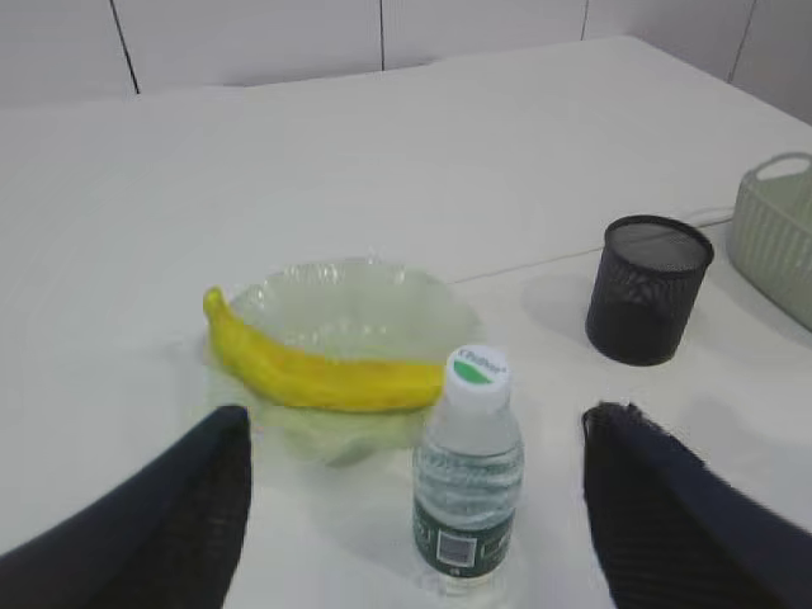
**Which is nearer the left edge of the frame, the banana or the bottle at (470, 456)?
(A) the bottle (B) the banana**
B

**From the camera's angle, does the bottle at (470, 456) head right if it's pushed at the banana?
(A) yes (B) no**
B

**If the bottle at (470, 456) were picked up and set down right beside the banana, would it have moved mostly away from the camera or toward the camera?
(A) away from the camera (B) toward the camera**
A

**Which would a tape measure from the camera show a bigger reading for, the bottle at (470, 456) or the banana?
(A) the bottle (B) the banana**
B

